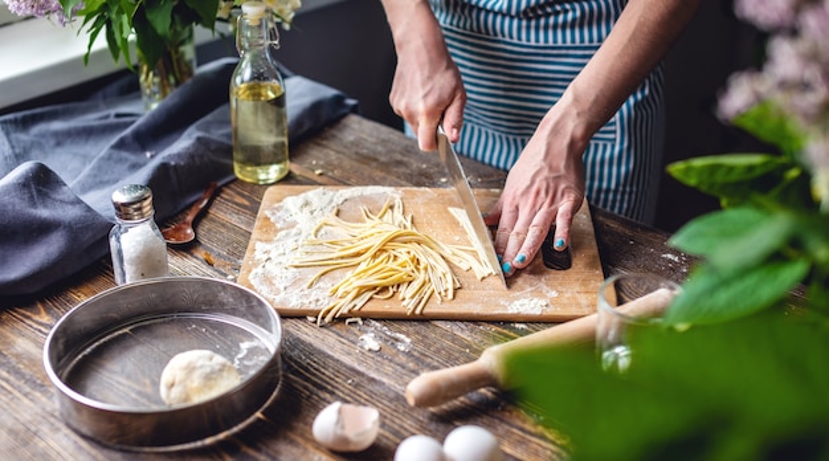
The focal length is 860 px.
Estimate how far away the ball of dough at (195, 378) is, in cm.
105.4
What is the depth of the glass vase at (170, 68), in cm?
191.2
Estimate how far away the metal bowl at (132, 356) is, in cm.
116.0
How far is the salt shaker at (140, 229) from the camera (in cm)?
129.7
